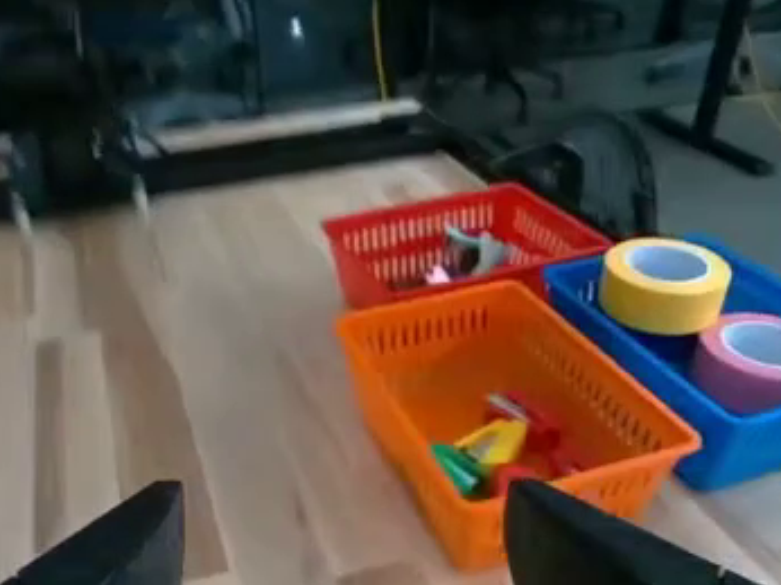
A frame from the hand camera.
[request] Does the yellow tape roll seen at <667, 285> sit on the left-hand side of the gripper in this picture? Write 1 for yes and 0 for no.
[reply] 0
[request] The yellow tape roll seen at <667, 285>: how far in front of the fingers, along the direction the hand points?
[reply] 265 millimeters
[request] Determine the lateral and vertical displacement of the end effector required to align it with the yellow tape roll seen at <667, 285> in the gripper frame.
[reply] 180 millimeters right / 28 millimeters down
